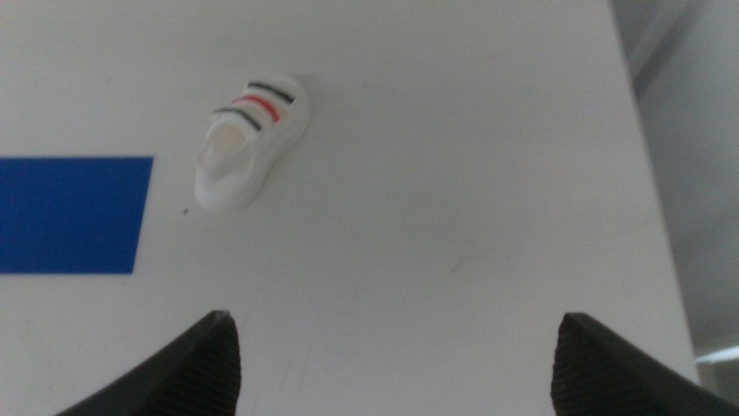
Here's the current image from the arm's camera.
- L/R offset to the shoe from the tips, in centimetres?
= 10.3 to the left
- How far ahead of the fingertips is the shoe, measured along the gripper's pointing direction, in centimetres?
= 30.5
